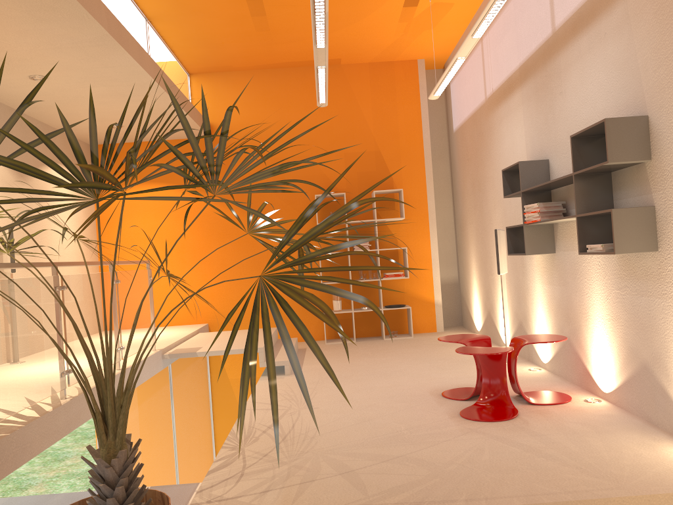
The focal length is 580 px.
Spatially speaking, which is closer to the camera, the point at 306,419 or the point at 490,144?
the point at 306,419

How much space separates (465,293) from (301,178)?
2.82 m

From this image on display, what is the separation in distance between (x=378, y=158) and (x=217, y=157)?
238 inches

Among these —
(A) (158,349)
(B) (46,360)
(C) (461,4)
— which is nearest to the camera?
(B) (46,360)

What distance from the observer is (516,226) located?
507cm

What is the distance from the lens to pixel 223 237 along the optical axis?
321 inches

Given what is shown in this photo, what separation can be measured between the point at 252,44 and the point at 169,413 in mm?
4466

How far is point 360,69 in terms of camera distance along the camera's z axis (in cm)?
821

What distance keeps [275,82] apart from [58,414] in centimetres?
577

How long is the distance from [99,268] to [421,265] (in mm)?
4501

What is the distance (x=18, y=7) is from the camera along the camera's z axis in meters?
3.86

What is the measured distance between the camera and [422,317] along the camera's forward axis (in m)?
8.19

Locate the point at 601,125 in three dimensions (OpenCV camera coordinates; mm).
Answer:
(1600, -763, 3516)

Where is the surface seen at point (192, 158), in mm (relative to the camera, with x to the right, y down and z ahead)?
(-700, -454, 2826)

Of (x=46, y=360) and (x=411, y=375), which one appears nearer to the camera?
(x=46, y=360)

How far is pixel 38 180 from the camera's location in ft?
21.5

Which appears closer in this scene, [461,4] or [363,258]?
[461,4]

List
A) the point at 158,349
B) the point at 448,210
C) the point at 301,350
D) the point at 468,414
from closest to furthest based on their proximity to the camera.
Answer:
1. the point at 468,414
2. the point at 158,349
3. the point at 301,350
4. the point at 448,210

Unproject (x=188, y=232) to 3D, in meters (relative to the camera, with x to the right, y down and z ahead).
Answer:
(-2.06, -0.28, 8.14)

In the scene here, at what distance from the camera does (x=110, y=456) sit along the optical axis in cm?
279

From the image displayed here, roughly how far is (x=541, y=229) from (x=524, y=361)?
4.96ft

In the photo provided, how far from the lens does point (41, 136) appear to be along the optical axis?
1.81 meters

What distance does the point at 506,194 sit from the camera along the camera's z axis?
5350mm
